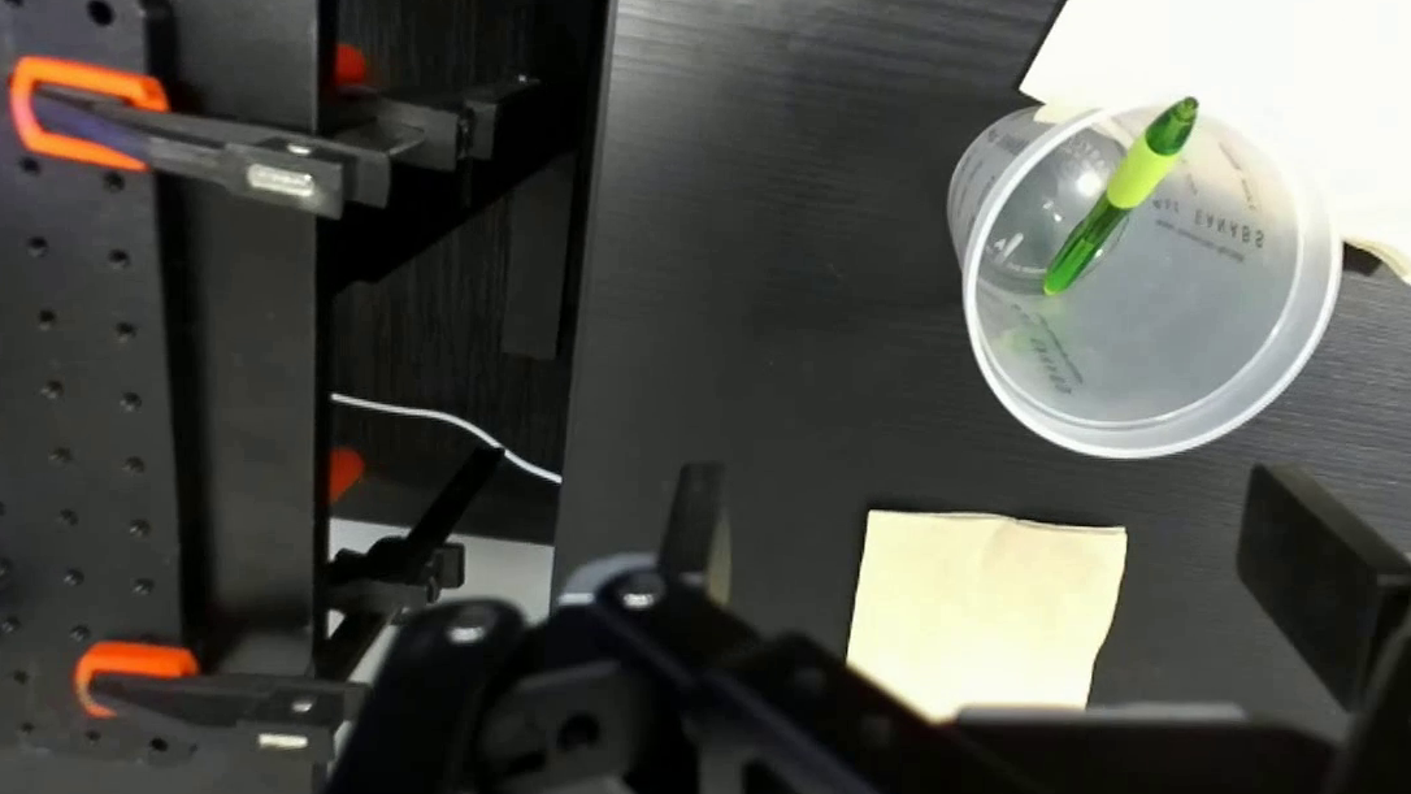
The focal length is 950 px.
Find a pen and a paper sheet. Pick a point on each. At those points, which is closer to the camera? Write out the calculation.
Pen: pixel (1123, 196), depth ≈ 25.0 cm
Paper sheet: pixel (990, 608), depth ≈ 39.8 cm
Depths: 25.0 < 39.8
Answer: pen
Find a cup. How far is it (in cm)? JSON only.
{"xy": [1133, 438], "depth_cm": 25.1}
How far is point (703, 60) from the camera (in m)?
0.319
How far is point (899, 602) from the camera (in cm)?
39.6
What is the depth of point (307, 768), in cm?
40.5
